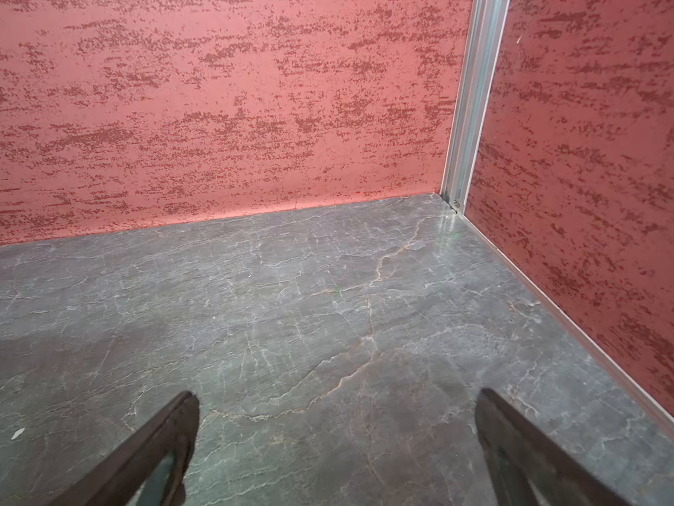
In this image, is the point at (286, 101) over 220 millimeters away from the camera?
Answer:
yes
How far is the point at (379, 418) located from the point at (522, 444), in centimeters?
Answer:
~15.1 centimeters
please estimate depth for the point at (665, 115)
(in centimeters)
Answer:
About 22.2 centimeters.
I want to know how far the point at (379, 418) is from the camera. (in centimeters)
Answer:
Maybe 20.7 centimeters.
